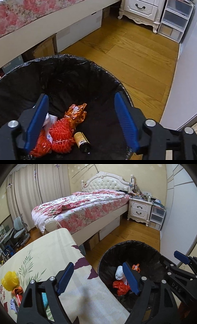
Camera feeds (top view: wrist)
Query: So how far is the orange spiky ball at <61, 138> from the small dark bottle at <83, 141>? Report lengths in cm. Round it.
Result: 5 cm.
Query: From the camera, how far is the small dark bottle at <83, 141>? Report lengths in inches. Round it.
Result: 10 in.
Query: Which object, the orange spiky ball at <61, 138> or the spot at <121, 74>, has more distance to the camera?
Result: The spot at <121, 74>.
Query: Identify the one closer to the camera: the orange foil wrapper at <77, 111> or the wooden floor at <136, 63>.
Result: The orange foil wrapper.
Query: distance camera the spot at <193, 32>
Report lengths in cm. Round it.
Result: 89 cm.
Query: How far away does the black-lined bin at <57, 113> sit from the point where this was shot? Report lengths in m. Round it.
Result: 0.32 m.
